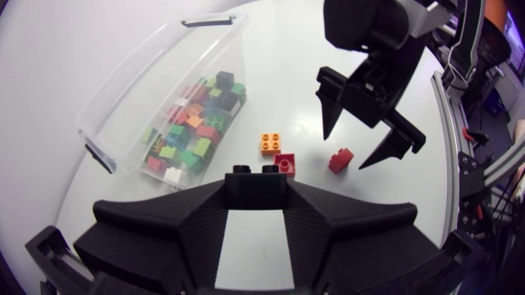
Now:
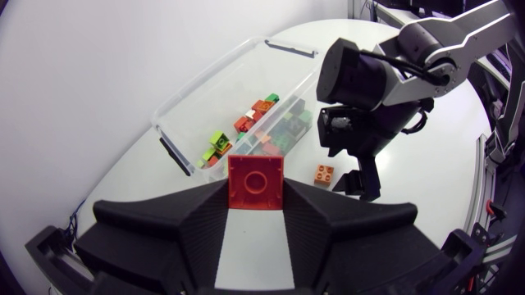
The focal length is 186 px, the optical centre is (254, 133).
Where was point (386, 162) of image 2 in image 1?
hidden
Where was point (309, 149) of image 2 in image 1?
[248, 121]
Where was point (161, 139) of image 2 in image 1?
[86, 145]
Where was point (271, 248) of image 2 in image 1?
[237, 240]
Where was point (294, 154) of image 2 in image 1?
[232, 130]
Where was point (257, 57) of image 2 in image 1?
[176, 41]
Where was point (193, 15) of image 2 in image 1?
[114, 19]
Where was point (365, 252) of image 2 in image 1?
on the gripper
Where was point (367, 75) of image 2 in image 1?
moved
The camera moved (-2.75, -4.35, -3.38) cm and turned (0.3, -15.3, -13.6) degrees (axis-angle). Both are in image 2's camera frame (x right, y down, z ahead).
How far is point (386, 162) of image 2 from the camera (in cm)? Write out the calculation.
Match in image 1: hidden, so can't triangulate
Estimated depth ≈ 31.1 cm
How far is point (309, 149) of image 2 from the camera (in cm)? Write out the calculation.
Match in image 1: (248, 121)
Lens distortion: small
Without the rotation = (248, 121) rotated by (-0.3, 15.3, 13.6) degrees = (301, 127)
Parallax in y = 127 - 149 = -22 px
Pixels from centre = 127 - 133 = -6 px
Depth = (focal length · move down - pixels from centre · move ahead) / parallax = (186 · (-4.35) - (-6) · (-3.38)) / (-22) = (-809.1 - 20.28) / (-22) = -829.38 / (-22) = 37.7 cm
